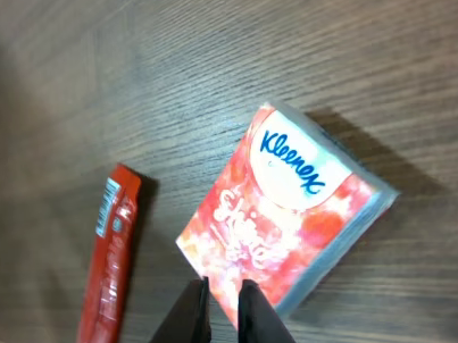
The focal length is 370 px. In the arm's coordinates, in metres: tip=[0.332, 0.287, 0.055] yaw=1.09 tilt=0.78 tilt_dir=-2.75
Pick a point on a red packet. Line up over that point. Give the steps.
Red packet: pixel (296, 200)
Going straight down, the gripper lands at: (285, 269)
Offset right in the image ≈ 0.003 m
Offset up in the image ≈ 0.023 m
Image right, in the arm's axes = (cos(yaw), sin(yaw)) = (cos(1.09), sin(1.09)) = (0.462, 0.887)
Image up, in the arm's axes = (-sin(yaw), cos(yaw)) = (-0.887, 0.462)
Move = offset right × image right + offset up × image up = 0.003 × (0.462, 0.887) + 0.023 × (-0.887, 0.462) = (-0.019, 0.013) m
Target = tip + move = (0.332, 0.287) + (-0.019, 0.013) = (0.313, 0.300) m
Length of the move = √((-0.019)² + 0.013²) = 0.023 m
Lined up before the move (within 0.02 m)? 0.023 ≥ 0.02, so no
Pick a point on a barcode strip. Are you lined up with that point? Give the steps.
Barcode strip: pixel (110, 185)
Going straight down, the gripper lands at: (285, 269)
Offset right in the image ≈ -0.129 m
Offset up in the image ≈ 0.025 m
Image right, in the arm's axes = (cos(yaw), sin(yaw)) = (cos(1.09), sin(1.09)) = (0.462, 0.887)
Image up, in the arm's axes = (-sin(yaw), cos(yaw)) = (-0.887, 0.462)
Move = offset right × image right + offset up × image up = -0.129 × (0.462, 0.887) + 0.025 × (-0.887, 0.462) = (-0.082, -0.103) m
Target = tip + move = (0.332, 0.287) + (-0.082, -0.103) = (0.250, 0.184) m
Length of the move = √((-0.082)² + (-0.103)²) = 0.132 m
Lined up (within 0.02 m)? 0.132 ≥ 0.02, so no
